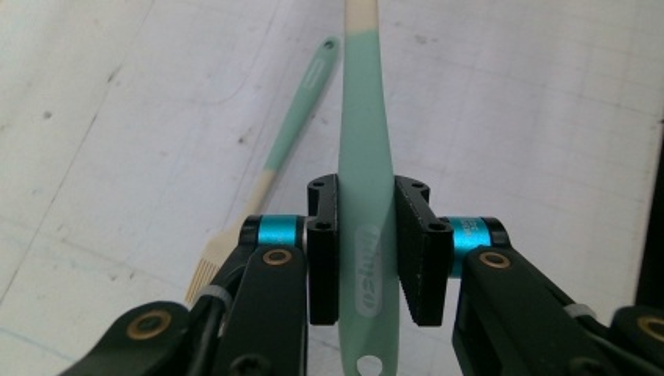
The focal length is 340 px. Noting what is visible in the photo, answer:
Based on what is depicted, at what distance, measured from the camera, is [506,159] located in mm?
219

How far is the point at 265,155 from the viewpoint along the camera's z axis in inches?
9.18

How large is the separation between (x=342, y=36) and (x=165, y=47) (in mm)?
136

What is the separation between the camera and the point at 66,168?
24.4cm

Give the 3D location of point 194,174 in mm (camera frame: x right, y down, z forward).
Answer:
(-95, -9, 235)

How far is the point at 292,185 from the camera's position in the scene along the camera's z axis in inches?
8.95

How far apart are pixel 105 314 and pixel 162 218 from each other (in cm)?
7.0

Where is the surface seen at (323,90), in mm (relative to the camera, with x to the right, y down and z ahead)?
(-6, -69, 240)

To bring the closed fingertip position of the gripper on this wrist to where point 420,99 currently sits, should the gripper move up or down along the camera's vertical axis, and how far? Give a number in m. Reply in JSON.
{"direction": "up", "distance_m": 0.068}

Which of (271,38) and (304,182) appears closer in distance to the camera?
(304,182)

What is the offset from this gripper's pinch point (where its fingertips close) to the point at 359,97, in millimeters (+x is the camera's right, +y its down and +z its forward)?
(-2, -33, -19)

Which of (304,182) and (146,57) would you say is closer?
(304,182)

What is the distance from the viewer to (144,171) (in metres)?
0.239

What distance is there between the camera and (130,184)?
238 mm

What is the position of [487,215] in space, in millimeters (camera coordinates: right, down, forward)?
(98, 17, 213)

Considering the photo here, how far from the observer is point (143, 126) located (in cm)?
24.6

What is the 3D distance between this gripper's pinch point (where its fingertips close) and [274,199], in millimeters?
123

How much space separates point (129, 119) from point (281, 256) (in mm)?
238

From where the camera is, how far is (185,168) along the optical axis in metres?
0.237

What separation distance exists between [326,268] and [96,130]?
256mm

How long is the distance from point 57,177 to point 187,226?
4.25 inches

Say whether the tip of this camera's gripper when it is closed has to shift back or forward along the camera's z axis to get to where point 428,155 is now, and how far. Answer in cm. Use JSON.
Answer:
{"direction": "forward", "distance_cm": 11.0}

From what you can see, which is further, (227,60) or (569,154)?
(227,60)

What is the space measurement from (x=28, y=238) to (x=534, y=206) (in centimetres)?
34.0

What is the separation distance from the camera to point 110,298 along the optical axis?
222mm
